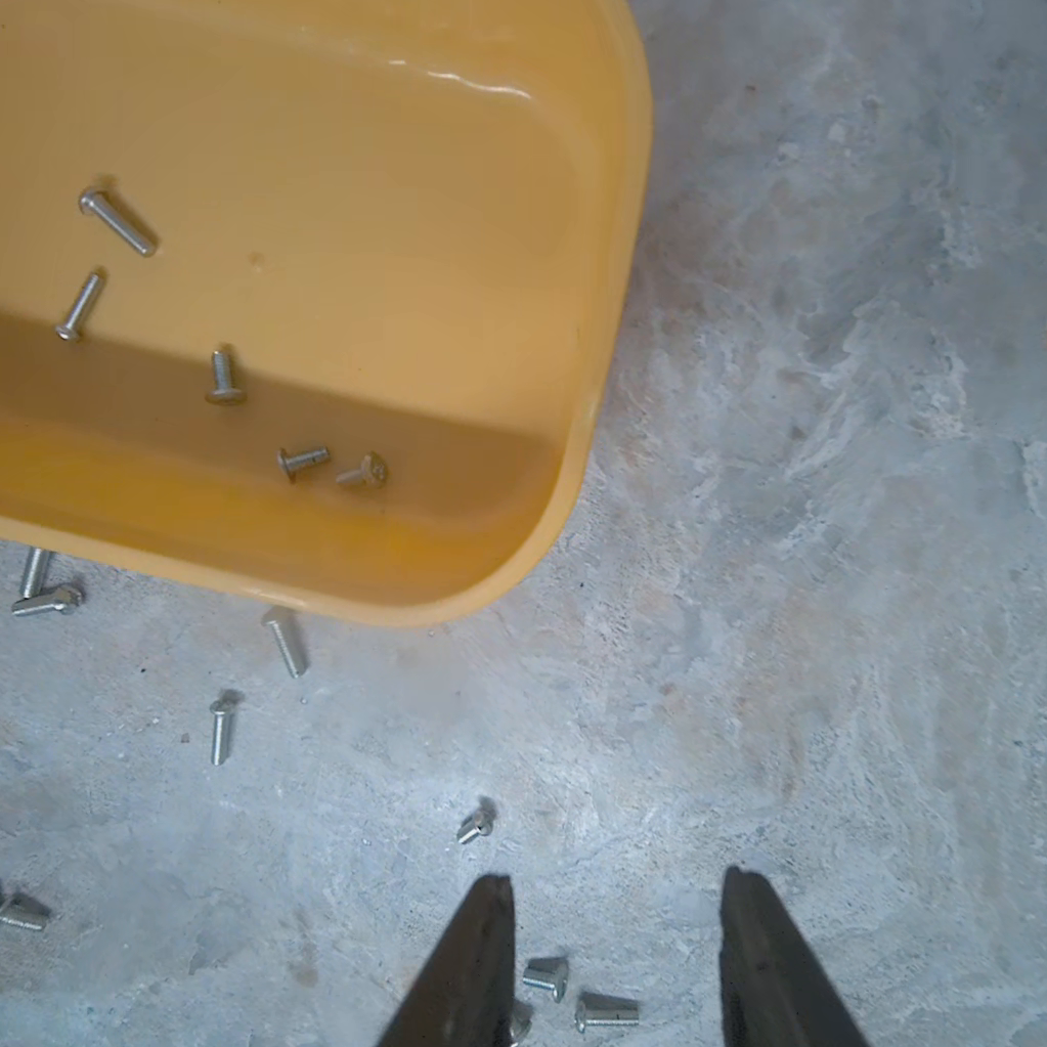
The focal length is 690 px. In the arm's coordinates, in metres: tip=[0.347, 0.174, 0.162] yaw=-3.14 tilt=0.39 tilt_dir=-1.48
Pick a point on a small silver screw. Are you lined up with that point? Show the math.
Small silver screw: at (227, 391)
Spot straight below the gripper: (636, 632)
Offset right in the picture ≈ -0.136 m
Offset up in the picture ≈ 0.077 m
Picture right, in the arm's axes = (cos(yaw), sin(yaw)) = (cos(-3.14), sin(-3.14)) = (-1.000, -0.002)
Picture up, in the arm's axes = (-sin(yaw), cos(yaw)) = (0.002, -1.000)
Move = offset right × picture right + offset up × picture up = -0.136 × (-1.000, -0.002) + 0.077 × (0.002, -1.000) = (0.136, -0.077) m
Goal = tip + move = (0.347, 0.174) + (0.136, -0.077) = (0.483, 0.097) m
Length of the move = √(0.136² + (-0.077)²) = 0.156 m
Lined up (within 0.02 m)? 0.156 ≥ 0.02, so no
